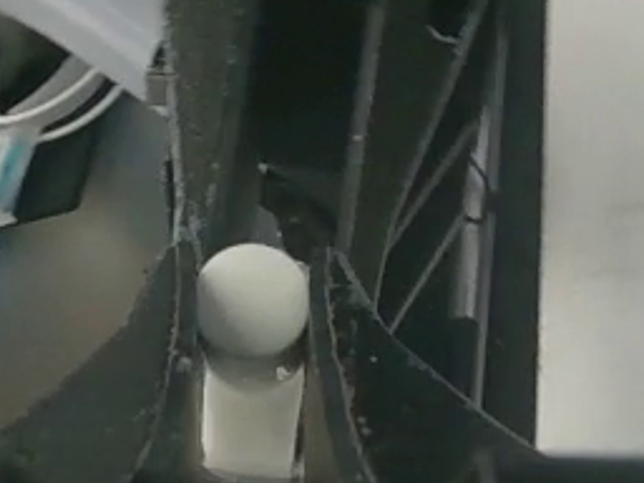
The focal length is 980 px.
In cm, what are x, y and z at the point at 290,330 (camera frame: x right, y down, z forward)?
(-0.4, 1.1, 12.6)

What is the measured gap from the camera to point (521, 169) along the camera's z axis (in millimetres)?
609

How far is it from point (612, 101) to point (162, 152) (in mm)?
357

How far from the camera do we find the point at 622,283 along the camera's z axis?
53.1 centimetres

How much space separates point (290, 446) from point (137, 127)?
0.699 metres

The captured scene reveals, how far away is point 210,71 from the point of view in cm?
17.0

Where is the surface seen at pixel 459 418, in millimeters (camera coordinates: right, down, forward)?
(12, 15, 88)

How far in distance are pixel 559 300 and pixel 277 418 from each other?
41.8 centimetres

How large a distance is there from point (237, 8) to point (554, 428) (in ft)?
1.249

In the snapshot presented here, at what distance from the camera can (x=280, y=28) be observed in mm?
196

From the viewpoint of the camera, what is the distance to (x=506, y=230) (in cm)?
58.8

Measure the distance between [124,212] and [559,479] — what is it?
0.747 m

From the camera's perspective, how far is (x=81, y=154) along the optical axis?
2.675 feet

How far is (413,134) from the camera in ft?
0.554

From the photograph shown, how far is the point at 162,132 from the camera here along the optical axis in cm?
80.3

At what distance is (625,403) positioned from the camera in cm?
49.2

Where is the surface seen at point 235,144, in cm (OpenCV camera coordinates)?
(-1.5, -1.7, 17.2)
